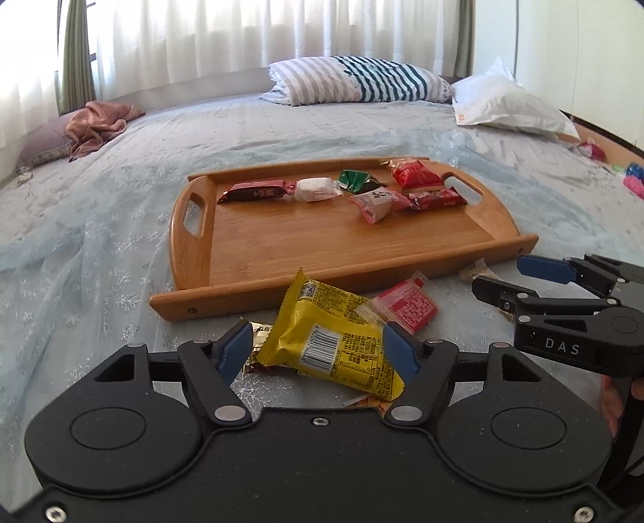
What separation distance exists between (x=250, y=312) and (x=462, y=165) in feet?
1.439

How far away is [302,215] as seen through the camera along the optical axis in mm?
326

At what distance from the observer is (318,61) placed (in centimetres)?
116.8

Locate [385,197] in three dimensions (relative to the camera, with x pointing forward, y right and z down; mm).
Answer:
(312, 69, -59)

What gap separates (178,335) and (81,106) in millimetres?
1573

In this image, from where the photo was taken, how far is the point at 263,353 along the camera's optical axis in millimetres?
165

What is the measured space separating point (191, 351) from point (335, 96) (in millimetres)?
1220

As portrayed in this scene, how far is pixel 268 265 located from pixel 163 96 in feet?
5.223

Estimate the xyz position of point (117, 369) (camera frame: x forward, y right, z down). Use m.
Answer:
(0.074, -0.064, 0.037)

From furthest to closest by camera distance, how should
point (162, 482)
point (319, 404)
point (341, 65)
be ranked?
point (341, 65) → point (319, 404) → point (162, 482)

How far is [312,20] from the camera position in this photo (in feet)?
4.177

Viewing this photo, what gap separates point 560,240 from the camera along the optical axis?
11.87 inches

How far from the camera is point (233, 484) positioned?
0.039 m

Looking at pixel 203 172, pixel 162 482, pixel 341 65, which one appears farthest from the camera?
pixel 341 65

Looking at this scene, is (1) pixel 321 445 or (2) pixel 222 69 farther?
(2) pixel 222 69

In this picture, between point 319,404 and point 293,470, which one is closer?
point 293,470

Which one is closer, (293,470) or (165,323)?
(293,470)

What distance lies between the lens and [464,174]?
372mm

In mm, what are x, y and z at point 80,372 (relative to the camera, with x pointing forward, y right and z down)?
(155, -177, 88)

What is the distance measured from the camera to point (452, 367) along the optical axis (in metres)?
0.080

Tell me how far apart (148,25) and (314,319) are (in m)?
1.760

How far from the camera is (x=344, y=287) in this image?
22.7cm

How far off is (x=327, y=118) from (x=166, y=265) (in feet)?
2.439
